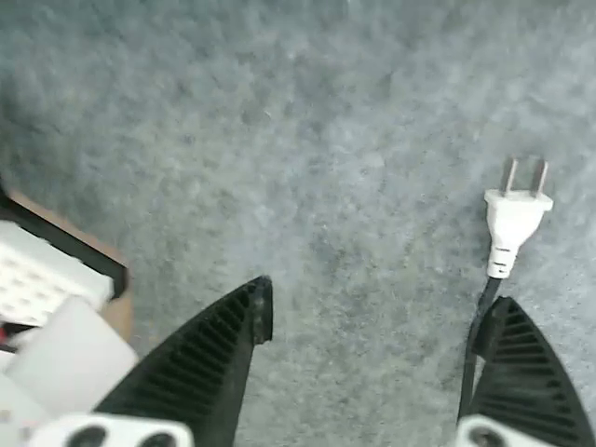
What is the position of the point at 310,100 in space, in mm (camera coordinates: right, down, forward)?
(1, -48, 164)

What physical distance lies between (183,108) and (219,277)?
0.254ft

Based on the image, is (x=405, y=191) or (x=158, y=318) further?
(x=158, y=318)

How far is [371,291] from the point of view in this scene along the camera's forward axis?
20.0 centimetres

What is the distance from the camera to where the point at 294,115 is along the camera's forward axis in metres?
0.166

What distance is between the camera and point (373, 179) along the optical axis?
0.583 feet

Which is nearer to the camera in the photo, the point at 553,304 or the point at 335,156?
the point at 335,156

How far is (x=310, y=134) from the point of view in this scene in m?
0.169

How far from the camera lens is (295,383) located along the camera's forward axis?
22.4 centimetres

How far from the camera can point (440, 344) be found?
0.697 ft

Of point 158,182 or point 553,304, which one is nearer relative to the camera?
point 158,182

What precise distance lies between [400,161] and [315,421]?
6.06 inches

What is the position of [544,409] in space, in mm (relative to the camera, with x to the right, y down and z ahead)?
(46, 36, 81)

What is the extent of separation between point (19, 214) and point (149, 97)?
7.3cm

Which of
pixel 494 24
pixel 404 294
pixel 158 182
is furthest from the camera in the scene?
pixel 404 294

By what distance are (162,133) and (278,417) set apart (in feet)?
0.539

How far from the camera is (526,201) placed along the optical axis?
17.2 cm

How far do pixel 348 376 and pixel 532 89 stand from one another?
0.159 meters

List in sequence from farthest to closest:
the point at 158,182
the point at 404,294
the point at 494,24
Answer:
the point at 404,294, the point at 158,182, the point at 494,24

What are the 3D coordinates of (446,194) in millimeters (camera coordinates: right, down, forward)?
(60, -13, 180)

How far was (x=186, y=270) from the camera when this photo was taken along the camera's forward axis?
0.640ft

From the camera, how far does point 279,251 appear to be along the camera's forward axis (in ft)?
0.628

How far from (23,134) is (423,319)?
19.3cm
